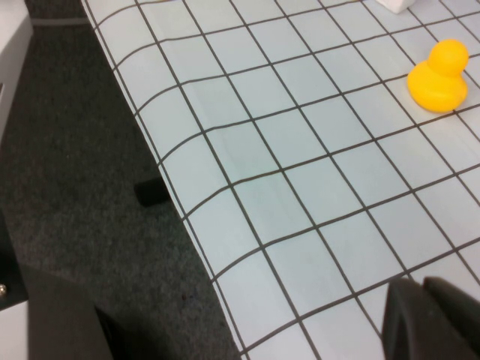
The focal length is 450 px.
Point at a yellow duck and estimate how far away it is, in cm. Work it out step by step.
Location: (437, 86)
Endpoints: (426, 61), (465, 97)
Size in the image = sqrt((465 - 426)**2 + (97 - 61)**2) = 53 px
Actual size ~ 4.0 cm
Depth = focal length * actual size / size in the image = 450 * 4.0 / 53 = 34.0 cm
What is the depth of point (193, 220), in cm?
29.0
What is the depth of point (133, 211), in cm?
101.9
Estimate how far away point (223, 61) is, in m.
0.365
